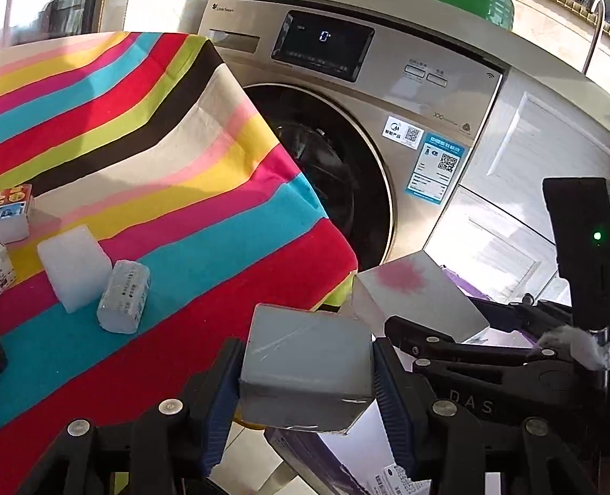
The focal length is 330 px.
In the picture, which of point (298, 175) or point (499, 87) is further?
point (499, 87)

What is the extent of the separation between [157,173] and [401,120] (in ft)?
1.191

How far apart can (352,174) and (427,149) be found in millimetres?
132

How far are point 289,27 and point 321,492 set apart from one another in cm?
65.7

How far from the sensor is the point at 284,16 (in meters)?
0.474

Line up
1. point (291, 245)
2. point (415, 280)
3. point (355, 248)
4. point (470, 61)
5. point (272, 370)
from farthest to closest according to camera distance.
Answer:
point (355, 248)
point (470, 61)
point (291, 245)
point (415, 280)
point (272, 370)

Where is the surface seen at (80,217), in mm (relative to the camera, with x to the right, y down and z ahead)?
(-219, -32, 265)

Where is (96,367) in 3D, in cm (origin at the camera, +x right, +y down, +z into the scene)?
(-13.0, 7.4, 16.3)

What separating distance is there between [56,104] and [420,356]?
21.71 inches

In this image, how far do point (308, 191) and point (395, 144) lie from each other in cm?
20.6

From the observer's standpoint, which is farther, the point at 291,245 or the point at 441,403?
the point at 291,245

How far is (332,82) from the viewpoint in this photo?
0.486m

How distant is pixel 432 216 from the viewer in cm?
52.7

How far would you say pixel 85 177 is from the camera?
31.5 cm

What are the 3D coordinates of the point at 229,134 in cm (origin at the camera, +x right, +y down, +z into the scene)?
(-9.2, -13.8, 37.5)

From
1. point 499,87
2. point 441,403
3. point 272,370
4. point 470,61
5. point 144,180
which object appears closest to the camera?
point 441,403

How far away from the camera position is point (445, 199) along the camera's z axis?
19.88 inches

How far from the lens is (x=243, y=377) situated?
97mm

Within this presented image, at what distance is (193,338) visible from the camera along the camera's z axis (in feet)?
0.672

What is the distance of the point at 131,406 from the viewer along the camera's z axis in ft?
0.511

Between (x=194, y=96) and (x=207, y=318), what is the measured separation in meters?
0.302

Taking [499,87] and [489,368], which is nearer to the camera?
[489,368]

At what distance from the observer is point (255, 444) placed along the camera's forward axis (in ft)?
2.156
